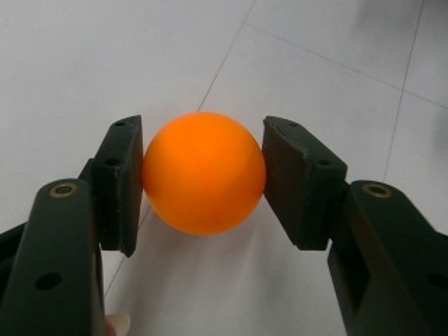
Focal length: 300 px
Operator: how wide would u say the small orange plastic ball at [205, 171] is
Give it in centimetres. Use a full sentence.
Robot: Side to side, the width of the small orange plastic ball at [205, 171] is about 4.0 cm.
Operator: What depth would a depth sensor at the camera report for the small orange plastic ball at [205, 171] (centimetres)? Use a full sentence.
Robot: In this image, the depth of the small orange plastic ball at [205, 171] is roughly 8.8 cm.
